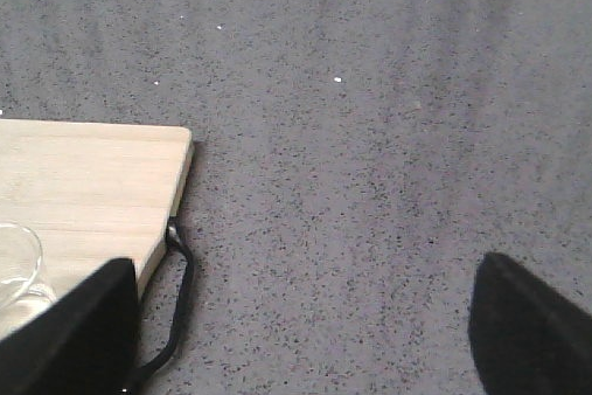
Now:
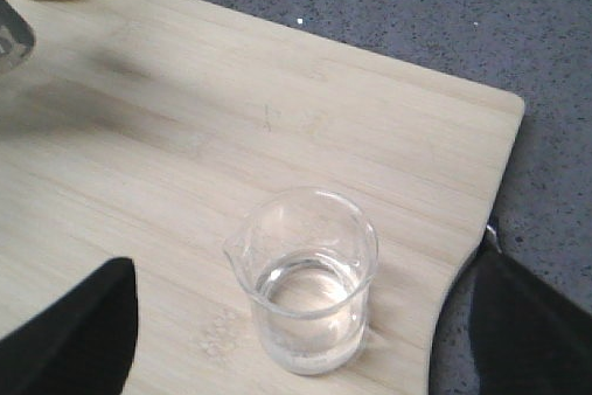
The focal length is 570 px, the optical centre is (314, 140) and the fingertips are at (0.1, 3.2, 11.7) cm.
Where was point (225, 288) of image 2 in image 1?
out of view
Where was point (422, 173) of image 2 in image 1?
[112, 201]
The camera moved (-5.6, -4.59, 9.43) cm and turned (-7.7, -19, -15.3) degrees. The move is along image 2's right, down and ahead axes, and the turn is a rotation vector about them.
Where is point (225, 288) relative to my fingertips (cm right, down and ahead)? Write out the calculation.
In image 1: out of view, so can't triangulate
Depth by eye: about 24.7 cm
Right of the camera = (x - centre x) * depth / focal length = (225 - 314) * 24.7 / 570 = -3.9 cm
Down from the camera = (y - centre y) * depth / focal length = (288 - 140) * 24.7 / 570 = 6.4 cm
Offset = (right, down, depth) - fingertips = (-3.9, 6.4, 24.7) - (0.1, 3.2, 11.7) = (-4.0, 3.2, 13.0) cm
Between the fingers? no
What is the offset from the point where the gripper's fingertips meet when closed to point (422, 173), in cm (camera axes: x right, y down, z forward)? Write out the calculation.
In image 1: (112, 201)
Lens distortion: small
With the camera's turn undone = (112, 201) rotated by (7.7, 19, 15.3) degrees = (309, 95)
Disparity in x = 309 - 422 = -113 px
Pixels from centre = 309 - 314 = -5 px
Depth = (focal length * move right - pixels from centre * move ahead) / disparity = (570 * (-5.6) - (-5) * 9.43) / (-113) = (-3192 - (-47.15)) / (-113) = -3144.85 / (-113) = 27.8 cm
Right of the camera = (x - centre x) * depth / focal length = (422 - 314) * 27.8 / 570 = 5.3 cm
Down from the camera = (y - centre y) * depth / focal length = (173 - 140) * 27.8 / 570 = 1.6 cm
Offset = (right, down, depth) - fingertips = (5.3, 1.6, 27.8) - (0.1, 3.2, 11.7) = (5.2, -1.6, 16.1) cm
Between the fingers? no
